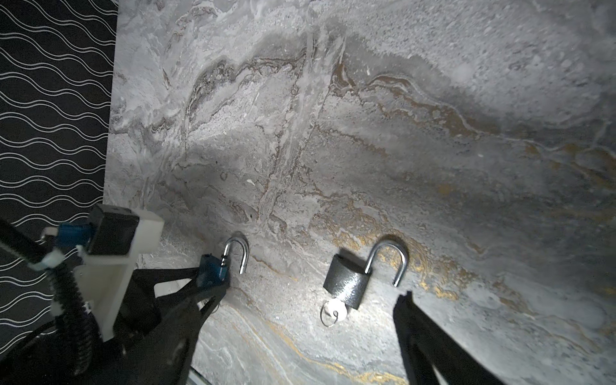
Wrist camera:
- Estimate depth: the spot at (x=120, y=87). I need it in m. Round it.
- 0.52 m.
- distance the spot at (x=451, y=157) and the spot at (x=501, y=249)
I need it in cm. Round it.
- 6 cm.
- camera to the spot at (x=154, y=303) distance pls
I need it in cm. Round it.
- 19 cm.
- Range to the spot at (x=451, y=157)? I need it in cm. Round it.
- 15 cm.
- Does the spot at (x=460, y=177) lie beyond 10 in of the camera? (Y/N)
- N.
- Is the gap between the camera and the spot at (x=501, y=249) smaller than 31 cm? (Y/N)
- Y.
